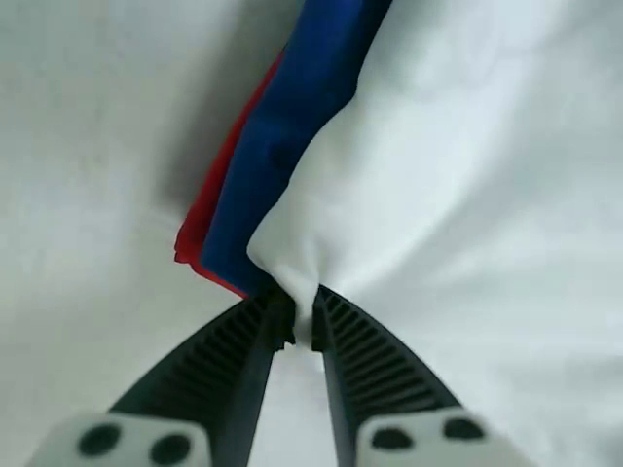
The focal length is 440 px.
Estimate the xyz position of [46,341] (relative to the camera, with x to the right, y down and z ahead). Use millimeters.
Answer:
(-103, 40, 164)

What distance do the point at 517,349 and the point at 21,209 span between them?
20.0 cm

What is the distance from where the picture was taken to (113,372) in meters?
0.170

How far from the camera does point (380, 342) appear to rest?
10.5 centimetres

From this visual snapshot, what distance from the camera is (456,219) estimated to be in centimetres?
17.0

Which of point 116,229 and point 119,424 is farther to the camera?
point 116,229

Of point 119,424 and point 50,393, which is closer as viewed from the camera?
point 119,424

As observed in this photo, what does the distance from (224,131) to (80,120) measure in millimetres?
48

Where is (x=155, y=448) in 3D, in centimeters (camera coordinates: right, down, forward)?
(-2.7, 3.4, 7.0)

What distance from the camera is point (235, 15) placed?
15.4 cm

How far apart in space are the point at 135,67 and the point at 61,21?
2.7 cm

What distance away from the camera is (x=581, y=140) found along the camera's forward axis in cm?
17.7

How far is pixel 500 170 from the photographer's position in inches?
6.80

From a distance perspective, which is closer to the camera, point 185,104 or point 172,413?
point 172,413

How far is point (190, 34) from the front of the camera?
0.153 m

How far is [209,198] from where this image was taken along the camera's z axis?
0.446 feet

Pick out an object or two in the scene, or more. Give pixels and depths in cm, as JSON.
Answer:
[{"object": "white shirt", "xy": [468, 175], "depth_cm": 16.9}, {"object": "blue shirt", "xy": [292, 126], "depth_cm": 13.1}]

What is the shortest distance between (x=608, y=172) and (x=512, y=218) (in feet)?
0.149
